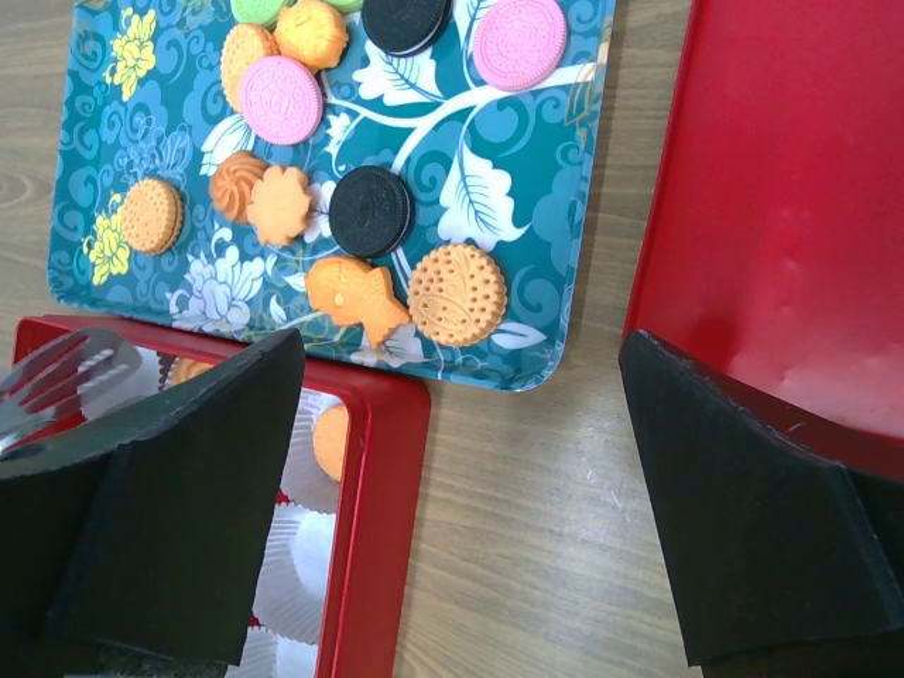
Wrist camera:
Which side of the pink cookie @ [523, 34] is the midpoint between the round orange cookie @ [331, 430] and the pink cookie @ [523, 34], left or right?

Left

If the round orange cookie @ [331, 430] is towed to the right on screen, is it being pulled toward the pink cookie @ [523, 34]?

Yes

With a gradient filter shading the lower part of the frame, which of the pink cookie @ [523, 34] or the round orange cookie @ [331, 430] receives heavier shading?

The round orange cookie

